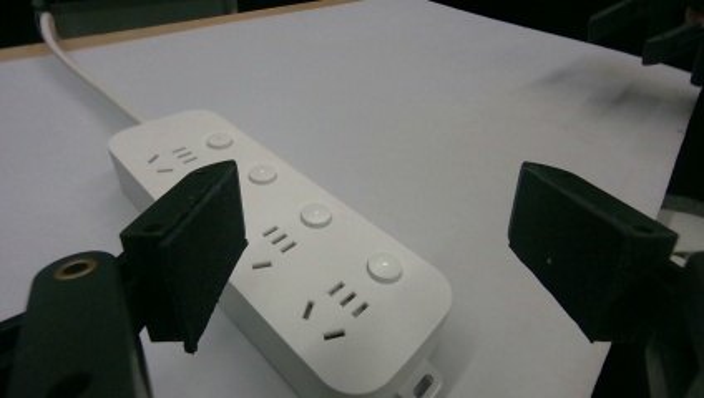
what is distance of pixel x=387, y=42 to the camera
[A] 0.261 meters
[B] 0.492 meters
B
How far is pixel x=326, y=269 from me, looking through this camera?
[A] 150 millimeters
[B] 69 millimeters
A
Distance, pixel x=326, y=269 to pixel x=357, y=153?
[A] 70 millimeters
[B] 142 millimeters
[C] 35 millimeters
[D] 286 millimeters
B
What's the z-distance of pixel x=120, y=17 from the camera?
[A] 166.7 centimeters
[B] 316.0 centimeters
A
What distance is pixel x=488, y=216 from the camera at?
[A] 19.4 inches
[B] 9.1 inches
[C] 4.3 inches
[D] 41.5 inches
B
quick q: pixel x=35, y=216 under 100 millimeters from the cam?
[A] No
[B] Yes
A
